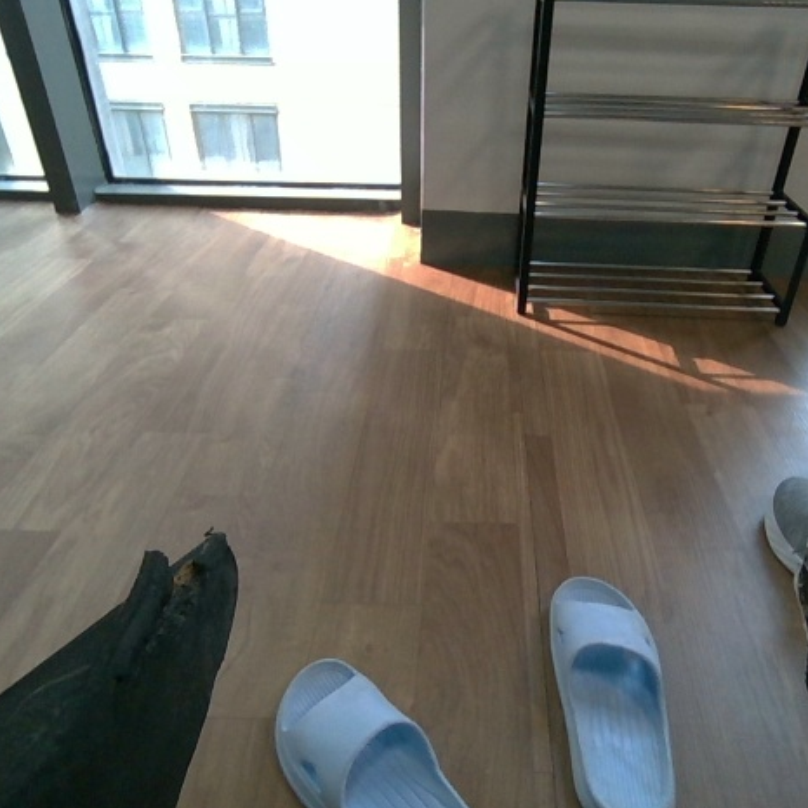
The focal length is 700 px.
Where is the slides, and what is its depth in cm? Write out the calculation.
Pixel: (609, 690)
Opposite edges: (564, 708), (665, 690)
Apparent span = √((665 − 564)² + (708 − 690)²) = 103 px
Real span ≈ 9.2 cm
Distance = focal length × real span ÷ apparent span = 700 × 9.2 ÷ 103 = 62.5 cm
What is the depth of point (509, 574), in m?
0.757
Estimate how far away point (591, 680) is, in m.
0.632
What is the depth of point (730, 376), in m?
1.107
